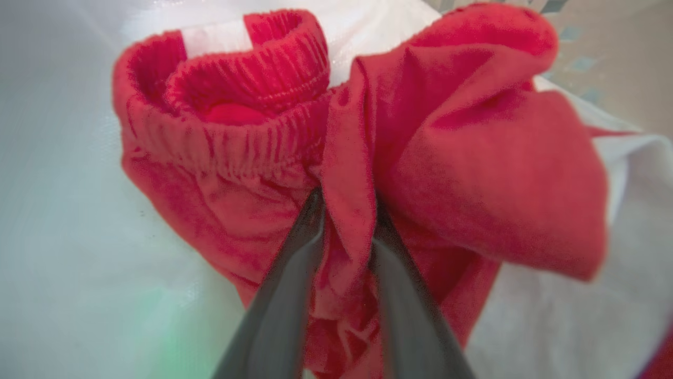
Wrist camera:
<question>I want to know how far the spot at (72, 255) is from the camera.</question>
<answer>The depth is 8.9 cm.</answer>
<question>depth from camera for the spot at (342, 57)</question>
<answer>I'd estimate 11.6 cm.</answer>
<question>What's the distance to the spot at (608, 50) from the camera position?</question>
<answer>It's 8.9 cm away.</answer>
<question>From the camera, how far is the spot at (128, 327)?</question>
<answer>That's 10.1 cm.</answer>
